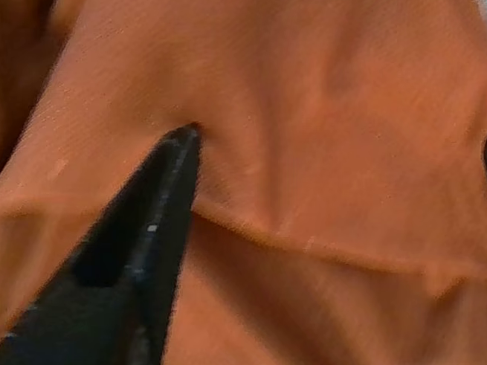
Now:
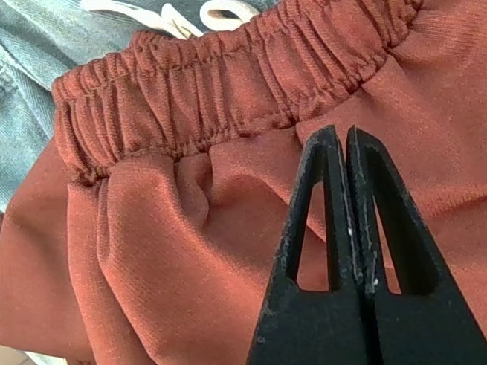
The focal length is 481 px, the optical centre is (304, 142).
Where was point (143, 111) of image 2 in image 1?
out of view
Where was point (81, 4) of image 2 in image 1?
out of view
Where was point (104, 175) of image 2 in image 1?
out of view
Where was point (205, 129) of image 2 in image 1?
out of view
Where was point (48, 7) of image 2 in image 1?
out of view
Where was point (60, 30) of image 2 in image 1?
out of view
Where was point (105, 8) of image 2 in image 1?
out of view
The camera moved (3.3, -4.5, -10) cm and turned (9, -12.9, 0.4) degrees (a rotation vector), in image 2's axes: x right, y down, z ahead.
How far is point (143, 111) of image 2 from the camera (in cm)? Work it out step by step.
Match in image 1: out of view, so can't triangulate
Depth: about 15.0 cm
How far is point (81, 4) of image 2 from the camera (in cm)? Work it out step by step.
Match in image 1: out of view, so can't triangulate
Depth: about 22.0 cm
